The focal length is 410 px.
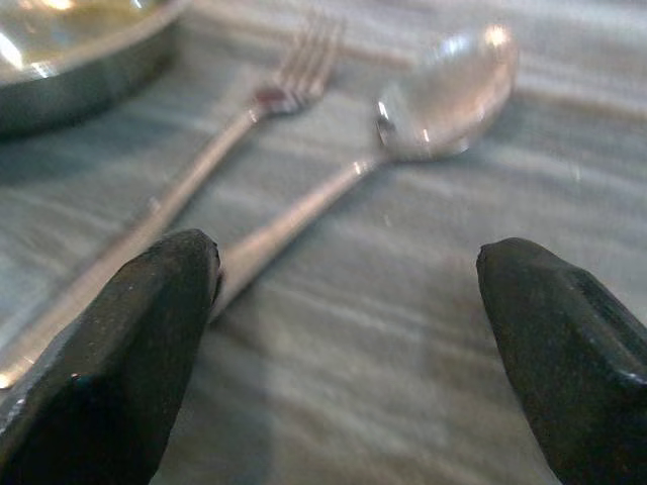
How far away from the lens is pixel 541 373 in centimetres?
7.1

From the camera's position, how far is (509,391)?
0.273ft

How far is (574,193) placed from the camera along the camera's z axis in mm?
121

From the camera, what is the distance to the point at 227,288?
3.94 inches

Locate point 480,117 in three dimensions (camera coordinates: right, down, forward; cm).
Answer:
(5.5, -4.1, 14.2)

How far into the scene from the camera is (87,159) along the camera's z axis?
13.1 cm

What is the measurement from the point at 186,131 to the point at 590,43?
0.586ft

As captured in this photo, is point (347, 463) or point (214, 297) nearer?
point (347, 463)

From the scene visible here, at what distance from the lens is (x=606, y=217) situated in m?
0.12

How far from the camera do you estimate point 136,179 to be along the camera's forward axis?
12.4 centimetres

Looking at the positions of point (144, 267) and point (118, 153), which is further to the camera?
point (118, 153)

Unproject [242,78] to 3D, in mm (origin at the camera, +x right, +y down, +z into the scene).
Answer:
(-32, -62, 162)

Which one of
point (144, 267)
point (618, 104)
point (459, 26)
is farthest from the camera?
point (459, 26)

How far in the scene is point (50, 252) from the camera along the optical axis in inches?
4.21

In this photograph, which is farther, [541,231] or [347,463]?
[541,231]

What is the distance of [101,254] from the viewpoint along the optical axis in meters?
0.11

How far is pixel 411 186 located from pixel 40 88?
0.12 meters

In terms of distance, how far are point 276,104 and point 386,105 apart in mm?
40

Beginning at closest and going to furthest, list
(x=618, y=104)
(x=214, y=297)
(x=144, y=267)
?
(x=144, y=267), (x=214, y=297), (x=618, y=104)

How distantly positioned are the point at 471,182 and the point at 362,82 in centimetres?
6.3

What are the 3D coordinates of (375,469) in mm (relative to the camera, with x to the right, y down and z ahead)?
(10, 43, 75)

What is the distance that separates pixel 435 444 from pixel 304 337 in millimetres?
34
